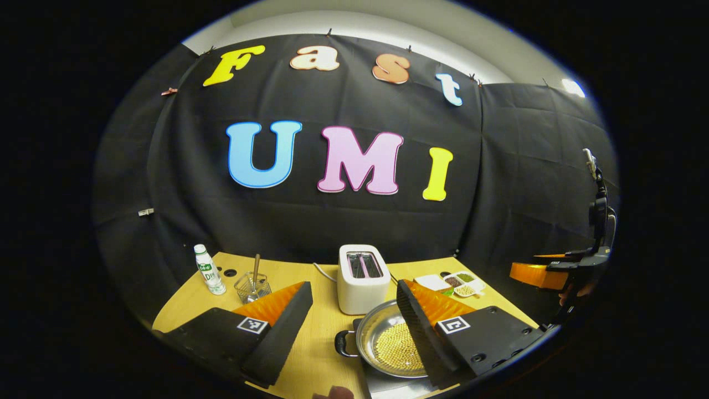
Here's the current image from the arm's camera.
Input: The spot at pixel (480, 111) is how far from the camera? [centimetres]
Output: 80.9cm
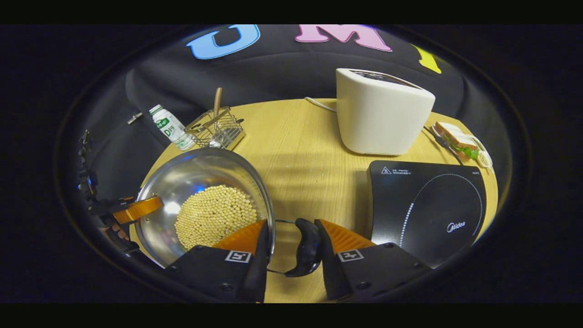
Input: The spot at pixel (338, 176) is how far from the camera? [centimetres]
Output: 21.0cm
